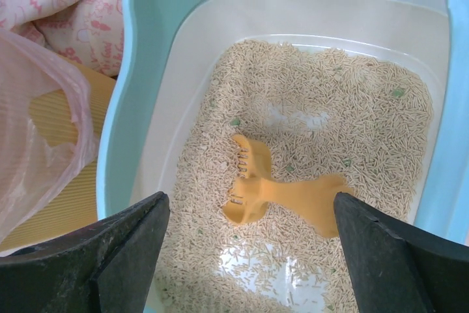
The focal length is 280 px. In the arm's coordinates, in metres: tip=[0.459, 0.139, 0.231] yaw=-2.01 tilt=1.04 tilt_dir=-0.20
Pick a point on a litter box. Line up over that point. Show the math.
Litter box: pixel (464, 30)
Going straight down, the gripper lands at: (320, 195)
Error right in the image: about 0.123 m
Error up in the image: about 0.114 m
Image right, in the arm's axes = (cos(yaw), sin(yaw)) = (cos(-2.01), sin(-2.01)) = (-0.425, -0.905)
Image up, in the arm's axes = (-sin(yaw), cos(yaw)) = (0.905, -0.425)
Move = error right * image right + error up * image up = 0.123 * (-0.425, -0.905) + 0.114 * (0.905, -0.425) = (0.051, -0.160) m
Target = tip + move = (0.459, 0.139) + (0.051, -0.160) = (0.510, -0.021) m
Distance to move = sqrt(0.051^2 + (-0.160)^2) = 0.168 m
Already lined up (within 0.02 m)? 0.168 >= 0.02, so no
